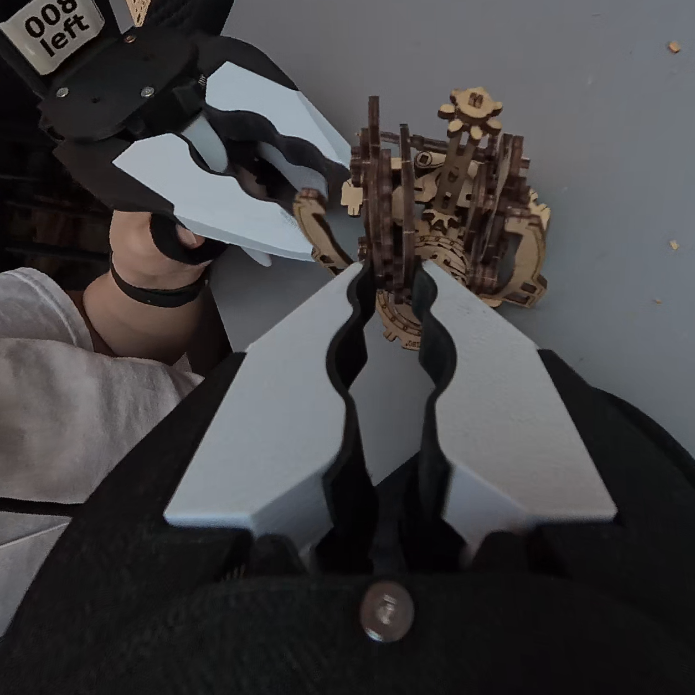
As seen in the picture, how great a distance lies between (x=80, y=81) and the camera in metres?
0.20

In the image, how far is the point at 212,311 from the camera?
413 millimetres

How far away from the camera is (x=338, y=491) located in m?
0.08

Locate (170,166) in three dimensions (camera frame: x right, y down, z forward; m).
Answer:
(-0.069, -0.074, 0.179)

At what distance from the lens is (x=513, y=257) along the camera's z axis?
0.14 meters

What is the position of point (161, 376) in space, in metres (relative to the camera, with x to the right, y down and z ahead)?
(-0.125, 0.016, 0.329)

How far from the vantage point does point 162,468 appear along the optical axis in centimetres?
7.7

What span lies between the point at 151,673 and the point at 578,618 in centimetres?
4.5

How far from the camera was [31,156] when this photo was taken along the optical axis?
219.4cm

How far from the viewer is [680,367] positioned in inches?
4.90

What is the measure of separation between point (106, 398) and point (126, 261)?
0.294ft

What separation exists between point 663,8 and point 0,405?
1.182ft

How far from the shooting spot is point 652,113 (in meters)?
0.13

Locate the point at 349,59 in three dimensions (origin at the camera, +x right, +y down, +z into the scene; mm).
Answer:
(2, -163, 234)

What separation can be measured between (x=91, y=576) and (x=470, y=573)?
0.05 metres

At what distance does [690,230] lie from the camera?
12.0 cm
